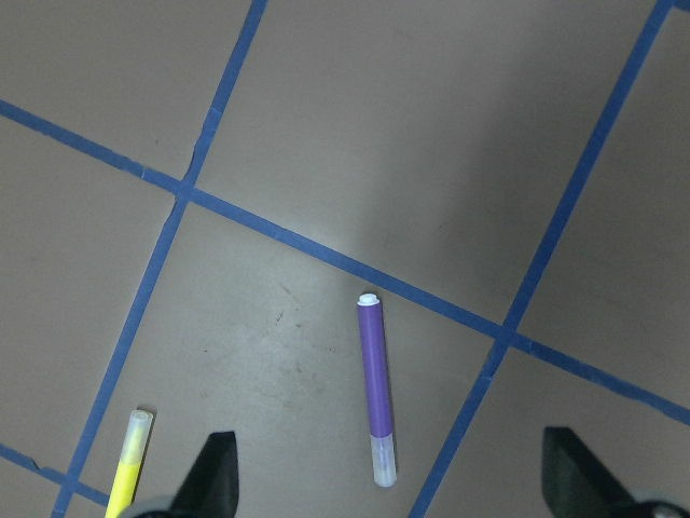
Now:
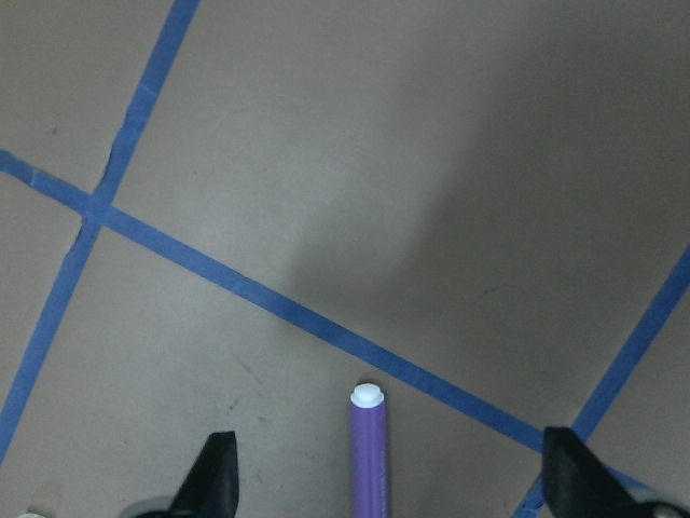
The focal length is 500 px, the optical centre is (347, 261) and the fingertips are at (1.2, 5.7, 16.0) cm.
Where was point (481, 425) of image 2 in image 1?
[446, 318]
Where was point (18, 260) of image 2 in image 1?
[133, 228]
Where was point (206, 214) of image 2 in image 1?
[256, 188]
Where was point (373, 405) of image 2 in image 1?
[372, 304]
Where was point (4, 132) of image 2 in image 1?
[124, 144]
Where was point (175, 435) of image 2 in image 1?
[240, 342]
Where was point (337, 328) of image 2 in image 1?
[346, 258]
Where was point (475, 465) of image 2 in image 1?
[445, 347]
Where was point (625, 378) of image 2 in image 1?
[539, 277]
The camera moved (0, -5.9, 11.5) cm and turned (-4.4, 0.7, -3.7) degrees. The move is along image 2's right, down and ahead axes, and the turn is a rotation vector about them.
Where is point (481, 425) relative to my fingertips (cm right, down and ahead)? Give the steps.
Match in image 1: (446, 318)
Lens distortion: small
Corrected for the turn = (446, 318) rotated by (4.4, -0.7, 3.7) degrees = (436, 285)
Disparity in y = 285 - 425 = -140 px
Pixels from centre = 285 - 261 = 24 px
Depth = (focal length * move down - pixels from centre * move ahead) / disparity = (500 * (-5.9) - 24 * 11.5) / (-140) = (-2950 - 276) / (-140) = -3226 / (-140) = 23.0 cm
Right of the camera = (x - centre x) * depth / focal length = (481 - 347) * 23.0 / 500 = 6.2 cm
Down from the camera = (y - centre y) * depth / focal length = (425 - 261) * 23.0 / 500 = 7.5 cm
From the fingertips = (right, down, depth) - fingertips = (6.2, 7.5, 23.0) - (1.2, 5.7, 16.0) = (5.0, 1.8, 7.0) cm
Between the fingers? no
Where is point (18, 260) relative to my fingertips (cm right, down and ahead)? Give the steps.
Match in image 1: (133, 228)
Lens distortion: small
Corrected for the turn = (133, 228) rotated by (4.4, -0.7, 3.7) degrees = (128, 175)
Disparity in x = 128 - 18 = 110 px
Pixels from centre = 128 - 347 = -219 px
Depth = (focal length * move right - pixels from centre * move ahead) / disparity = (500 * 0 - (-219) * 11.5) / 110 = (0 - (-2518.5)) / 110 = 2518.5 / 110 = 22.9 cm
Right of the camera = (x - centre x) * depth / focal length = (18 - 347) * 22.9 / 500 = -15.1 cm
Down from the camera = (y - centre y) * depth / focal length = (260 - 261) * 22.9 / 500 = 0.0 cm
From the fingertips = (right, down, depth) - fingertips = (-15.1, 0.0, 22.9) - (1.2, 5.7, 16.0) = (-16.3, -5.7, 6.9) cm
Between the fingers? no
